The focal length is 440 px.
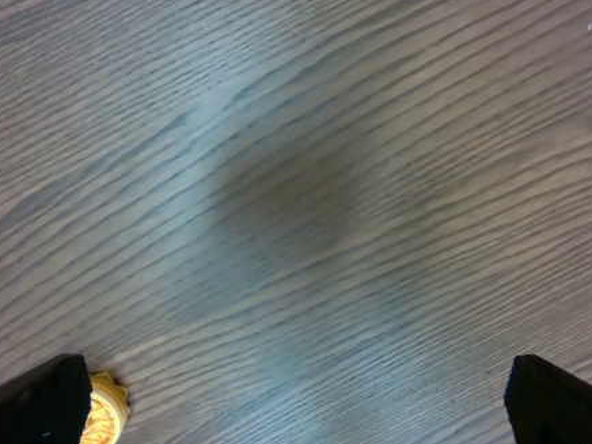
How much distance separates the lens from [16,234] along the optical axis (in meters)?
0.274

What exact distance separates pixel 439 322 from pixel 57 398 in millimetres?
270

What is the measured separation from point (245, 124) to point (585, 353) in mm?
294

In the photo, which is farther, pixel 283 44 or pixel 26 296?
pixel 26 296

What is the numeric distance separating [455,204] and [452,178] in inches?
0.68

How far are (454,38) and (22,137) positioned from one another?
270 mm

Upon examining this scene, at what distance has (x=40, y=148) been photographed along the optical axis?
265 mm

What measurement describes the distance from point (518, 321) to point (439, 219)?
9.7 centimetres

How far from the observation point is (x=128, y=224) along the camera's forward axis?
27.8cm

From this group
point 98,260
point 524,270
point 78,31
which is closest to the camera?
point 78,31

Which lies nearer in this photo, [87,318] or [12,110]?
[12,110]

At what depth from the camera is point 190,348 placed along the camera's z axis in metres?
0.299

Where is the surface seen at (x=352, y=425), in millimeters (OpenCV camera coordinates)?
(41, 148, 321)

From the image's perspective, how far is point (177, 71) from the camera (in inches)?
10.29

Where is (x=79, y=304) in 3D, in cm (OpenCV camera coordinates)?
(-14.2, 5.4, 28.7)

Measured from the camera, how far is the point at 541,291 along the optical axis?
309 mm

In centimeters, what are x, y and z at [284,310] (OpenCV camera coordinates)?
(-0.8, 5.9, 29.8)

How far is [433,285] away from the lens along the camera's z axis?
0.991ft

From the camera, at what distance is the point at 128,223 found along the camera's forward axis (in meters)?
0.278

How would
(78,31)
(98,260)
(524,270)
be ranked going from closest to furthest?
(78,31)
(98,260)
(524,270)

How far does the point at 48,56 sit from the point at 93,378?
20.4cm

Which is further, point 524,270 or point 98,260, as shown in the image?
point 524,270

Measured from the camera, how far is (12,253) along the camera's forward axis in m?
0.277
